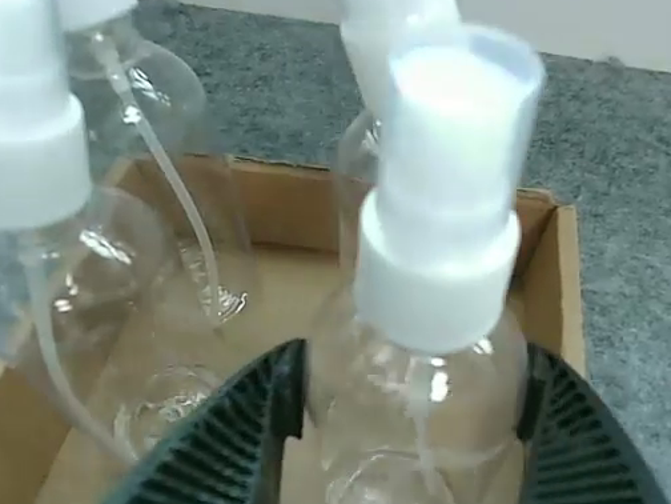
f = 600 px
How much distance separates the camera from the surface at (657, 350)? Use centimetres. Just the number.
19.8
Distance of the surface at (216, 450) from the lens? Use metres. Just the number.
0.094
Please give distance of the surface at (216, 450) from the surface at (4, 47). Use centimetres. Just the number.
6.6
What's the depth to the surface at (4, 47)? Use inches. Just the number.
3.5
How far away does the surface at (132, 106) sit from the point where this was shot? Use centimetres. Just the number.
14.9
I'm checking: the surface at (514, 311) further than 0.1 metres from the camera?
yep
